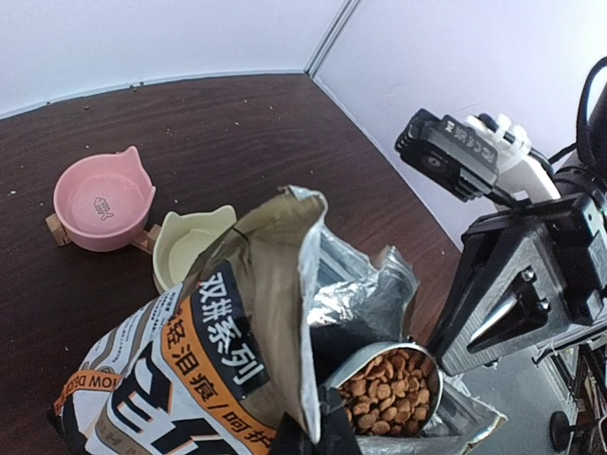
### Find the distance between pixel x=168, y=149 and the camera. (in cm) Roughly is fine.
47 cm

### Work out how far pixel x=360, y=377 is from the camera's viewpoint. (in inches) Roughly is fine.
5 in

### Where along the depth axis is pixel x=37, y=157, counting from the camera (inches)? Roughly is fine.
14 in

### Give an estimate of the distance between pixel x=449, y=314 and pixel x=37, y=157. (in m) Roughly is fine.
0.55 m

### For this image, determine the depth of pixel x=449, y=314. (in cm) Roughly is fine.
15 cm

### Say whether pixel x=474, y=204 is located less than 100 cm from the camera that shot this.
yes

